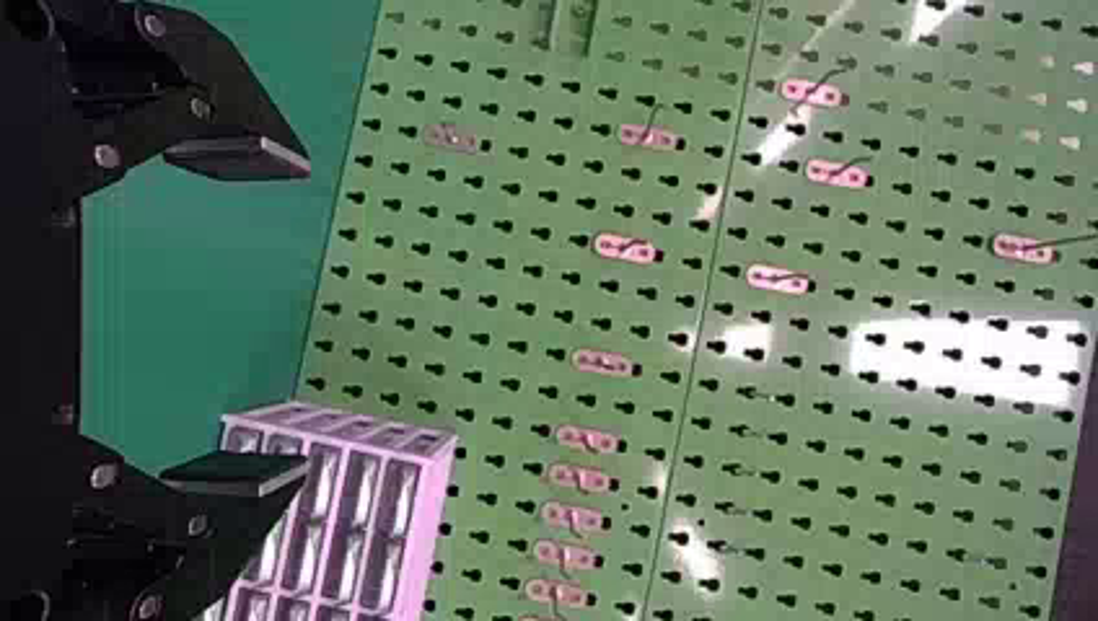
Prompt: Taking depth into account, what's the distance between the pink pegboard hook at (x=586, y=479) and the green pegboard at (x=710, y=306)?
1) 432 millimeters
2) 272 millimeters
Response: 2

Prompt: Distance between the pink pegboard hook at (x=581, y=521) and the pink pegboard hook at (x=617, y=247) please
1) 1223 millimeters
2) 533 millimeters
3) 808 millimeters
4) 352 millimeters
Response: 4

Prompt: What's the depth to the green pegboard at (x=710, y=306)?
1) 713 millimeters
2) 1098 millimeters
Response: 1

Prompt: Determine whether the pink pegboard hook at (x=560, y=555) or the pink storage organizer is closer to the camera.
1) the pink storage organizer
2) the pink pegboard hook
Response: 1

